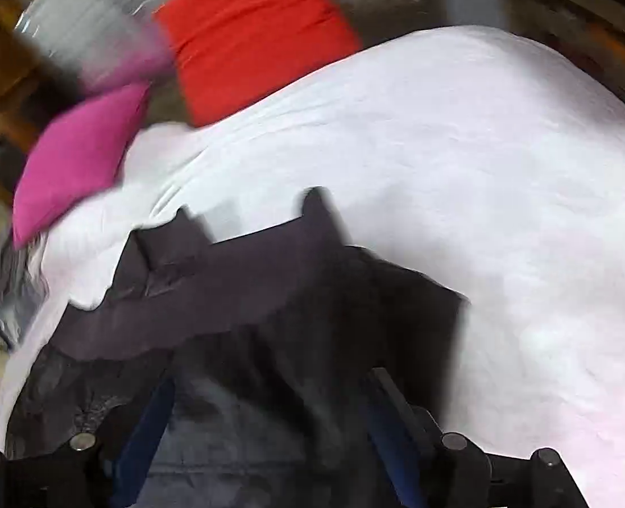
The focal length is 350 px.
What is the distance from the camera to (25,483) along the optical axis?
1.82 inches

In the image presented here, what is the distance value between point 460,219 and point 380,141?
0.486ft

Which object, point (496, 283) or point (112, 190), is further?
point (112, 190)

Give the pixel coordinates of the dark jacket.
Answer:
(258,331)

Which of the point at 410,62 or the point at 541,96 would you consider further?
the point at 410,62

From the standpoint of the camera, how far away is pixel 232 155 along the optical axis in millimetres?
525

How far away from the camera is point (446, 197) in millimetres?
290

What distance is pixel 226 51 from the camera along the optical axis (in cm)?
62.9

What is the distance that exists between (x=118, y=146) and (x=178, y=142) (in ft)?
0.43

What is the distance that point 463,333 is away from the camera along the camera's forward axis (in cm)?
21.8

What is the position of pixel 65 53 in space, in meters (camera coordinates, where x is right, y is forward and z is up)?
(-0.678, 0.706, 0.605)

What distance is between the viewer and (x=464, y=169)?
0.30m

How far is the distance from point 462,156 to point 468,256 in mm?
116

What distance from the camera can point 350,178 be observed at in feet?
1.18

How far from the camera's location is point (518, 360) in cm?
18.9

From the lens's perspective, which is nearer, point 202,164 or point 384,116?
point 384,116

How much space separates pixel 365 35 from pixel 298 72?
259 millimetres

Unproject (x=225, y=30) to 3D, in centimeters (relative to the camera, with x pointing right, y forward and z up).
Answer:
(-16.4, 61.7, 47.6)

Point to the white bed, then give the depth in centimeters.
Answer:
(513, 218), 24.8 centimeters
